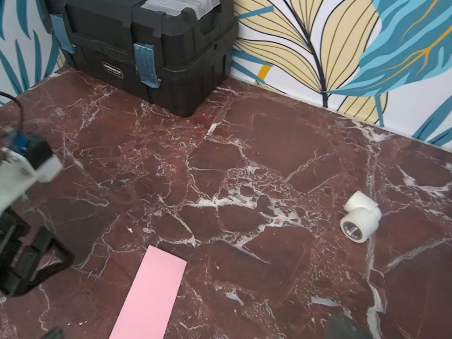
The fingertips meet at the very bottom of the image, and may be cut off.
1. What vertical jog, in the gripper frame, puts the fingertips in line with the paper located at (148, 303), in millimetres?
216 mm down
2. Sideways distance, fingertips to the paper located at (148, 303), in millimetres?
68 mm to the left
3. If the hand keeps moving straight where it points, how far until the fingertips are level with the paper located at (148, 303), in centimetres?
18.9 cm
